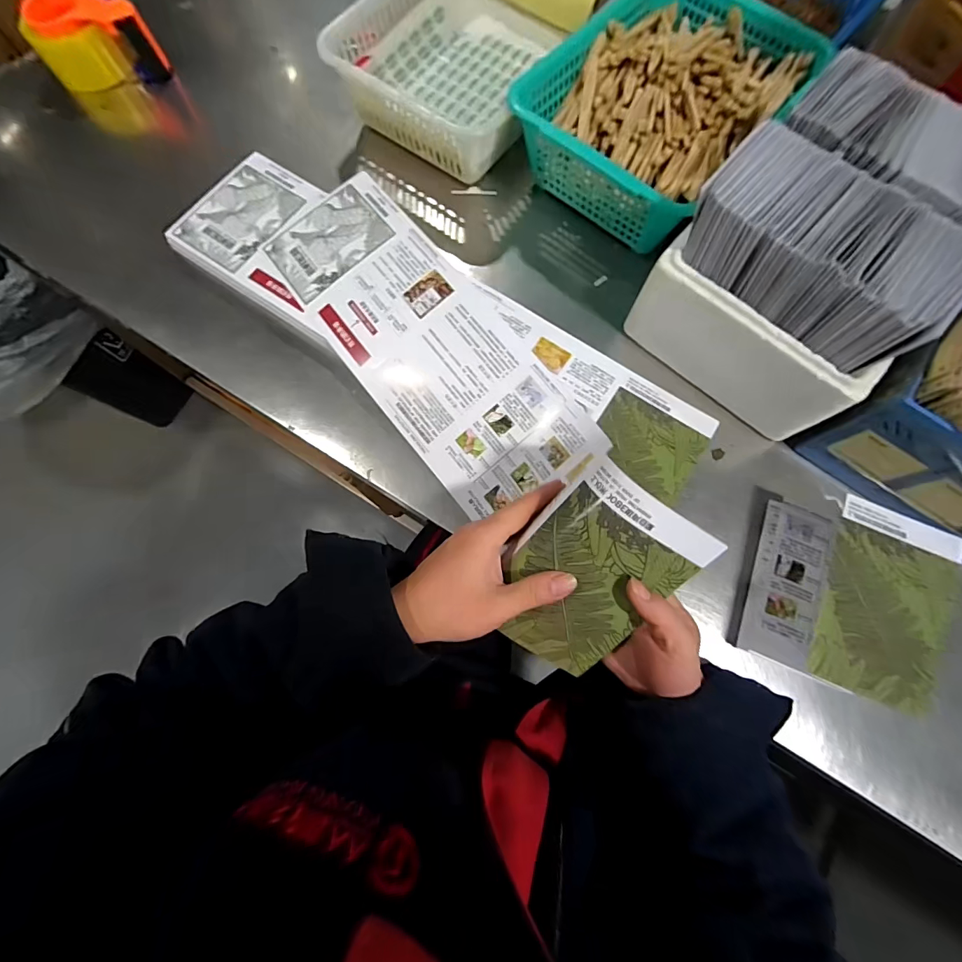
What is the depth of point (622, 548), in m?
0.307
